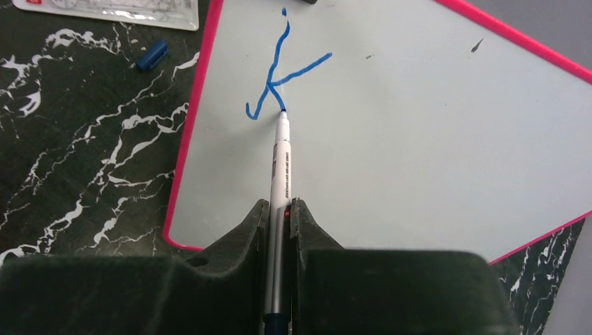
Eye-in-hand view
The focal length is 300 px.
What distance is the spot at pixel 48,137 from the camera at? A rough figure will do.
Around 12 in

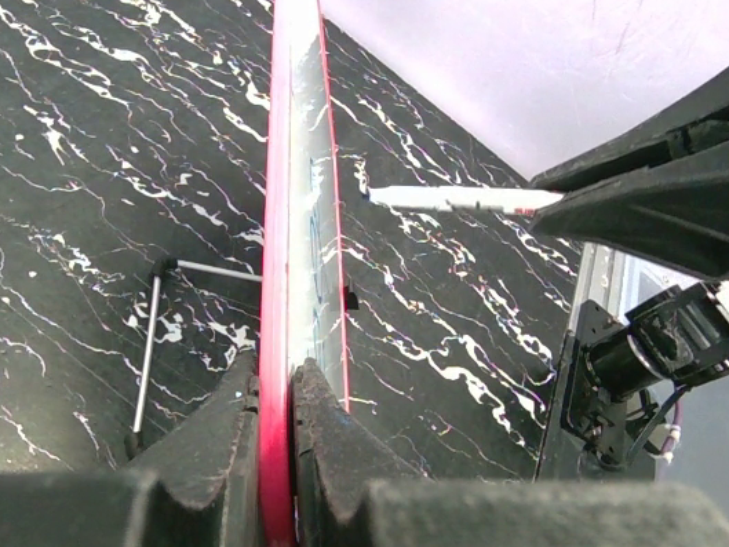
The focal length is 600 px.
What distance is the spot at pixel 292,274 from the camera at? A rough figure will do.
Around 5 in

